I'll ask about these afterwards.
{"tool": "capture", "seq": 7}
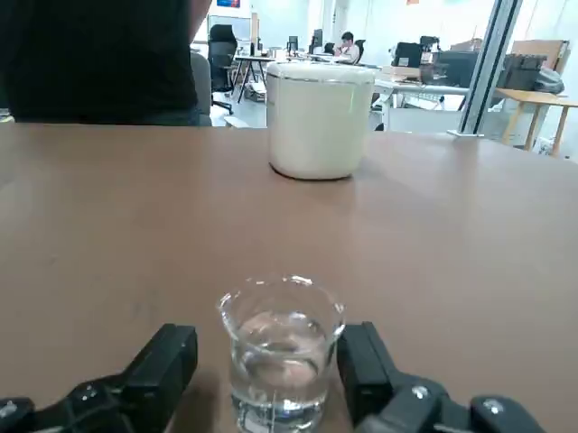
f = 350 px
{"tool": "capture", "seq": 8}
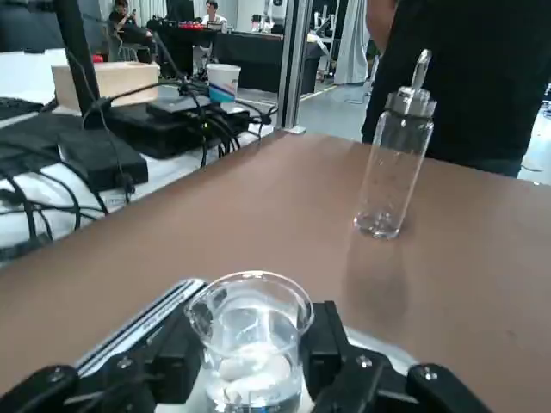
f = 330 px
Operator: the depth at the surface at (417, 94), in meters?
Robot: I'd say 0.343 meters.
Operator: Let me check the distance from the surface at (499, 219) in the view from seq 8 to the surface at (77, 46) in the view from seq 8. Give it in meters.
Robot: Roughly 0.777 meters.
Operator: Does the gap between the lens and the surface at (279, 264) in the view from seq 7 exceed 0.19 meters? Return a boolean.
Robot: True
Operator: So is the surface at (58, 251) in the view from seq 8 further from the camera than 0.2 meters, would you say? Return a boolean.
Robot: True
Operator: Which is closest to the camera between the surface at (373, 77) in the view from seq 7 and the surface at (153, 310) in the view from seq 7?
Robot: The surface at (153, 310) in the view from seq 7 sits closer.
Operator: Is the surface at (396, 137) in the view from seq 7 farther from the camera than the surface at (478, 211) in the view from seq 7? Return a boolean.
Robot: True
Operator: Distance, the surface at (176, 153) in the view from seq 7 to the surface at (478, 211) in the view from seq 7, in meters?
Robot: About 0.417 meters, straight-line.
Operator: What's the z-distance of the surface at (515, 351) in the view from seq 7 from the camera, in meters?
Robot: I'd say 0.209 meters.
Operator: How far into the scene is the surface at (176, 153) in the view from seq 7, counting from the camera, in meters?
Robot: Approximately 0.524 meters.
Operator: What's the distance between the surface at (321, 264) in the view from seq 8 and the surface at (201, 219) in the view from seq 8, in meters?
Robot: About 0.157 meters, straight-line.
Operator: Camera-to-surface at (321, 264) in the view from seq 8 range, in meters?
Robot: 0.356 meters, roughly.
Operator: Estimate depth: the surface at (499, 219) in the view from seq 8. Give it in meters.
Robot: Estimated at 0.492 meters.
